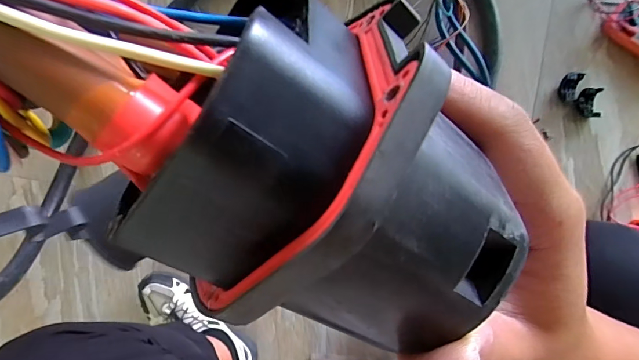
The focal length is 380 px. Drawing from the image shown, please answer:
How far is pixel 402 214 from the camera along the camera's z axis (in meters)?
0.067

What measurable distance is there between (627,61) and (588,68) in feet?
0.226

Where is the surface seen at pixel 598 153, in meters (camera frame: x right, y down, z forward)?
(0.585, -0.051, 0.844)

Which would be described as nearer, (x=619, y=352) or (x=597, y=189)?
(x=619, y=352)

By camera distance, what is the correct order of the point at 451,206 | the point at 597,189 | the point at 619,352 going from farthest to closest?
the point at 597,189 → the point at 619,352 → the point at 451,206

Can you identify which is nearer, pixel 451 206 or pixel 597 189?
pixel 451 206

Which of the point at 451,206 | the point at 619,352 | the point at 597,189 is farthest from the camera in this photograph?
the point at 597,189

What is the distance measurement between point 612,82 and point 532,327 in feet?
3.121

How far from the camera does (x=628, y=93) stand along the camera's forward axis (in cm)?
85.9

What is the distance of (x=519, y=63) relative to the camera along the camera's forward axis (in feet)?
2.802

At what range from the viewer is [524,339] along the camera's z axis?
12.0cm

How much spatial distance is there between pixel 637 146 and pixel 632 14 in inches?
10.60

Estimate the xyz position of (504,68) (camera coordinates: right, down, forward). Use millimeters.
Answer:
(396, -237, 865)

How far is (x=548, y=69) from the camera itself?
2.755ft

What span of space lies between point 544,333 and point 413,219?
0.089 m

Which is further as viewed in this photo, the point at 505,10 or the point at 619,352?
the point at 505,10

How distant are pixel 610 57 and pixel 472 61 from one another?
324 millimetres

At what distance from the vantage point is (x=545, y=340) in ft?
0.406

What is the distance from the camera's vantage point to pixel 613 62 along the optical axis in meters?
0.859

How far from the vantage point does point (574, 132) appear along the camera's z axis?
0.842 m

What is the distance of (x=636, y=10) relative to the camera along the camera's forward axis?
0.835 m

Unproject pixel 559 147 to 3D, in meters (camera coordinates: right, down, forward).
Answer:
(0.505, -0.064, 0.841)

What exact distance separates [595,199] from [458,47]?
0.432 metres
